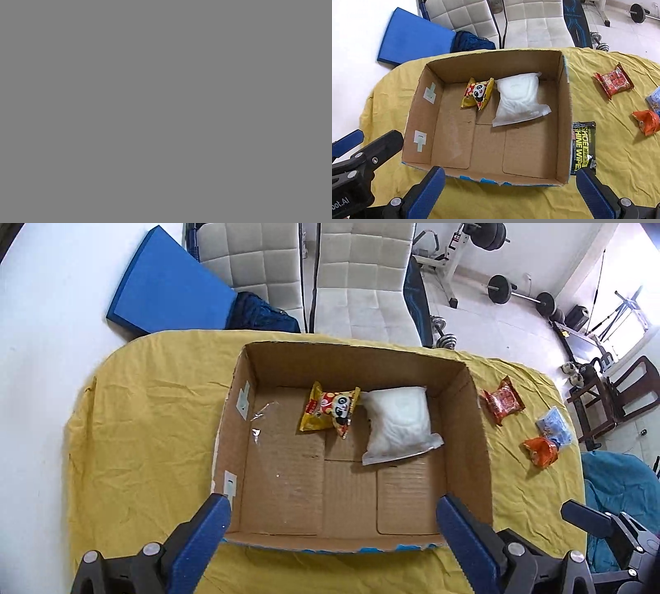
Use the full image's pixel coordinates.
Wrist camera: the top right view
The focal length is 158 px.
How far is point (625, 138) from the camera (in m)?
0.304
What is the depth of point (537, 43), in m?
0.808
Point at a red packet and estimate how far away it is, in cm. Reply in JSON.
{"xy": [613, 80], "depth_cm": 33.5}
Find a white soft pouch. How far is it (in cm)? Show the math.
Position in the image: (519, 99)
Edge pixels: (512, 75), (522, 121)
Size in the image = √((522 − 512)² + (121 − 75)²) = 47 px
Real size ≈ 10.2 cm
Depth = focal length × real size ÷ size in the image = 158 × 10.2 ÷ 47 = 34.3 cm
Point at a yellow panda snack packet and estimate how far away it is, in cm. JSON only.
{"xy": [478, 95], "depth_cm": 34.7}
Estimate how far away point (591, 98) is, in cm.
35.0
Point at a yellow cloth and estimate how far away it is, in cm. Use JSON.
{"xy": [627, 179], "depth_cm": 27.6}
